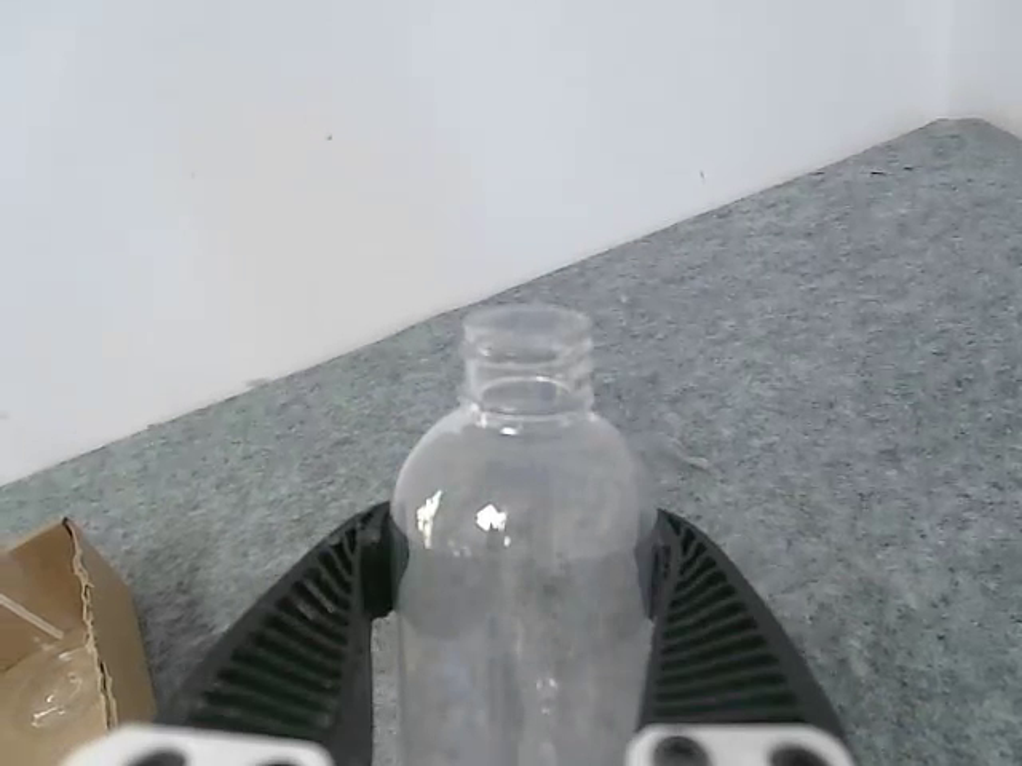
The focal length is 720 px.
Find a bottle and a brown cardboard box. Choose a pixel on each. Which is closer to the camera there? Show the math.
Bottle: at (522, 517), depth: about 11.3 cm
Brown cardboard box: at (55, 573), depth: about 31.8 cm
Depths: 11.3 < 31.8
Closer to the camera: bottle
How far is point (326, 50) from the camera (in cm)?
39.9
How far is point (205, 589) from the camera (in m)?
0.33
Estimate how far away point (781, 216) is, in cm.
49.2
